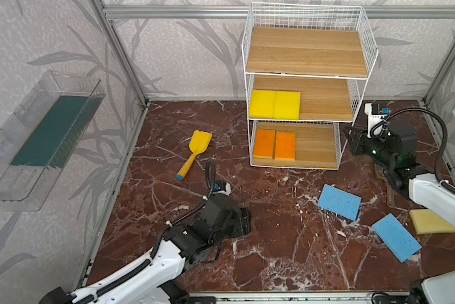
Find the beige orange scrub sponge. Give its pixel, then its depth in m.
(263, 146), 1.060 m
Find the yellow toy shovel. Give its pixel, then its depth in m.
(198, 143), 1.090 m
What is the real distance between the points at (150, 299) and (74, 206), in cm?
42.9
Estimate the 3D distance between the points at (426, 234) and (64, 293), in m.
0.886
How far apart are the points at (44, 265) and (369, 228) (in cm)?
87.5
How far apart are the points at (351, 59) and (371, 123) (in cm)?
17.4
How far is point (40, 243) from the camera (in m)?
0.737
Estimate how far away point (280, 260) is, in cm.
84.2
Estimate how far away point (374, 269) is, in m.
0.824
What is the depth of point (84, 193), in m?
0.910
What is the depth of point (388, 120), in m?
0.757
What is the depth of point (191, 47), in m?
1.091
